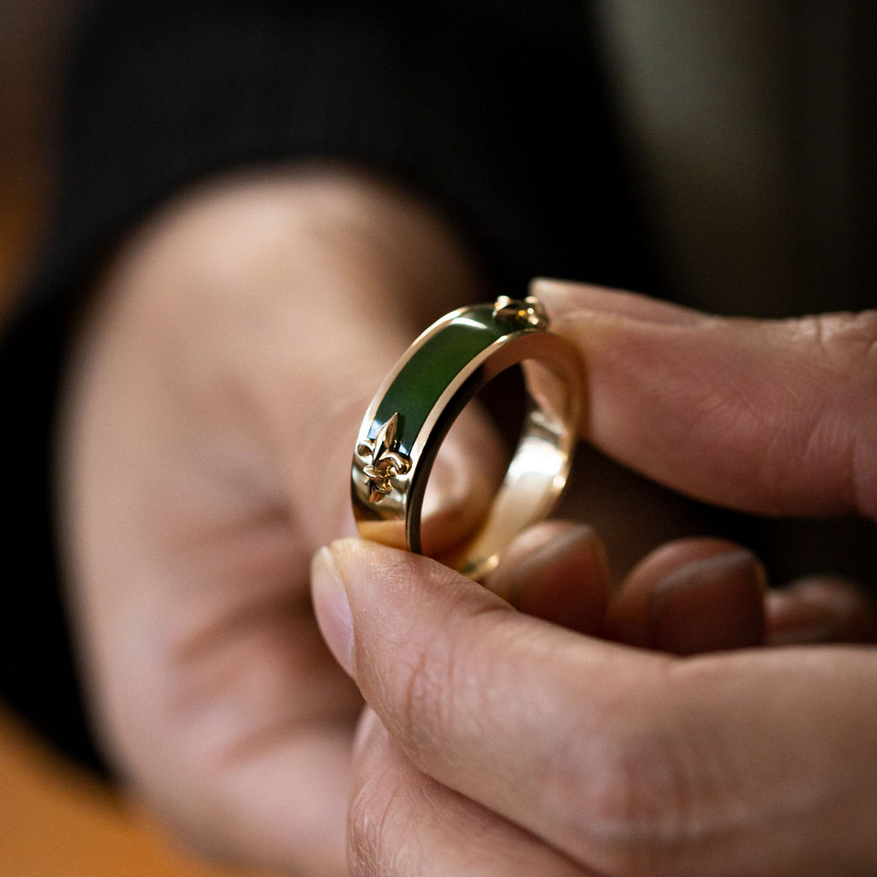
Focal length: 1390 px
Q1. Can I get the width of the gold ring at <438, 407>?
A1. 0.020 m

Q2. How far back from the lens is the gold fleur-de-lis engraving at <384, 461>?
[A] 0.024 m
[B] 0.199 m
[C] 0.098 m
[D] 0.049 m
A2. C

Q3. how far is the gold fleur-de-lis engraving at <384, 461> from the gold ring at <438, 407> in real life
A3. 0.006 m

